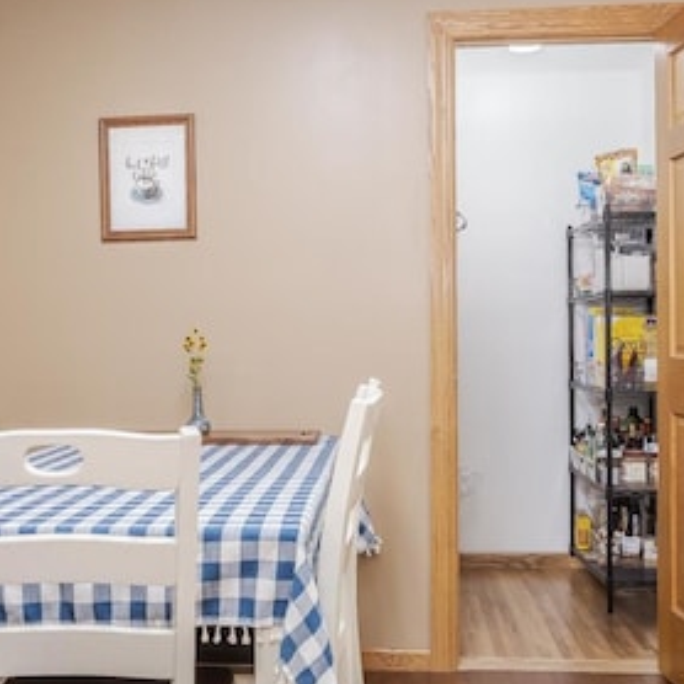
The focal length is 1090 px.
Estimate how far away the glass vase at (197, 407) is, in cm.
339.1
